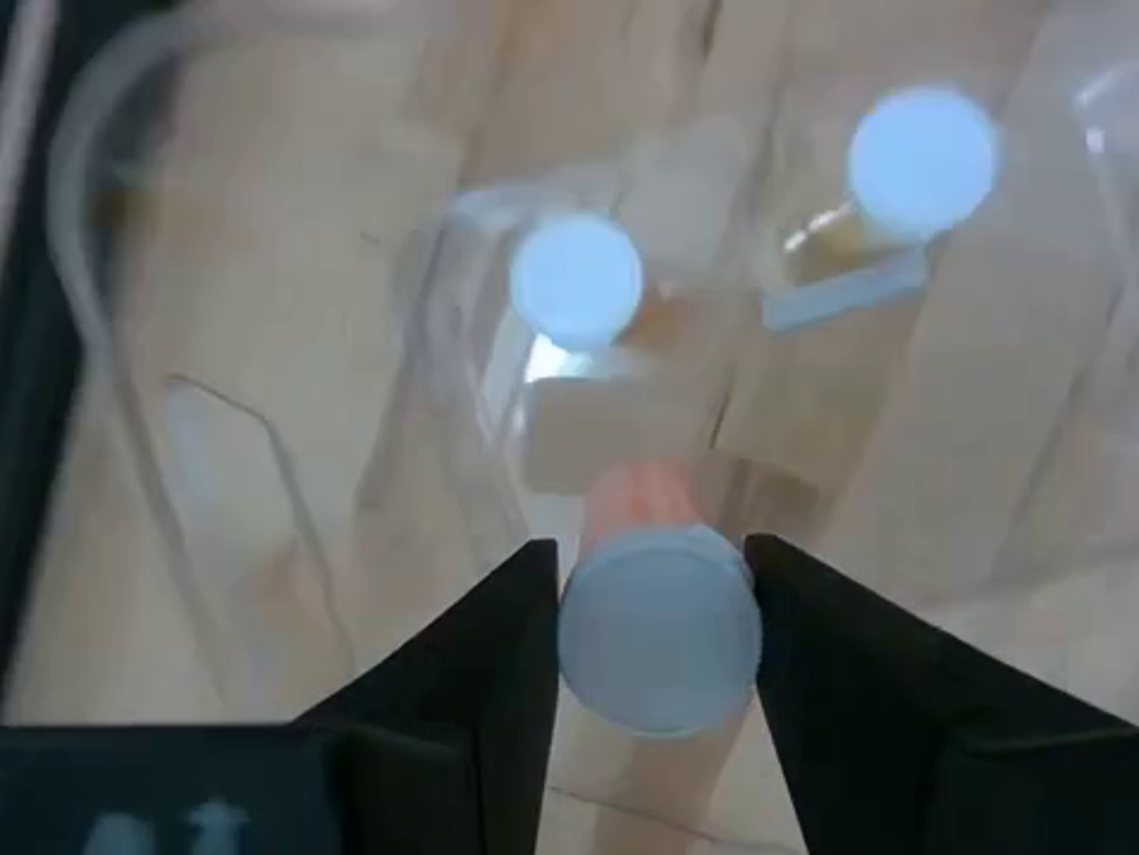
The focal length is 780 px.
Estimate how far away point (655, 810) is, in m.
0.234
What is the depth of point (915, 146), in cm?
14.5
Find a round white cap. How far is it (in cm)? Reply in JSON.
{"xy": [922, 156], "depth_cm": 14.5}
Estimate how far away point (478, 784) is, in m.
0.061
